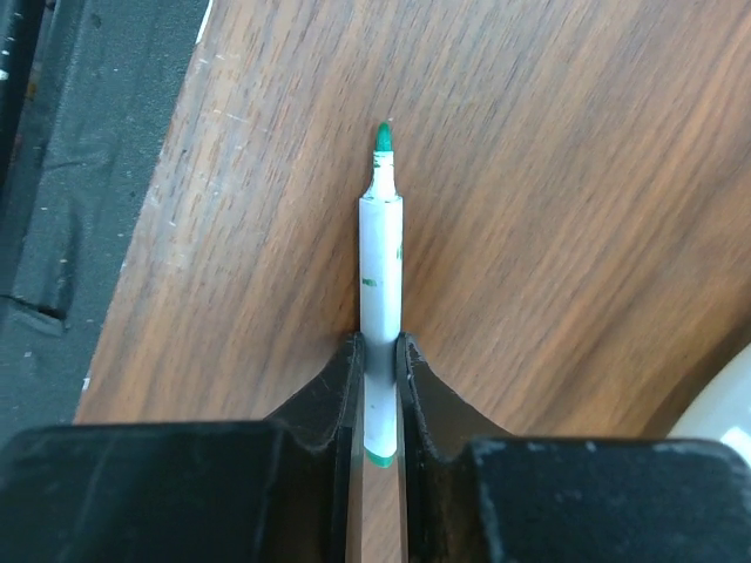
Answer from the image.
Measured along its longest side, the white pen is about 11 cm.
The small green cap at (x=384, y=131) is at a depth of 13 cm.
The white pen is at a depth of 13 cm.
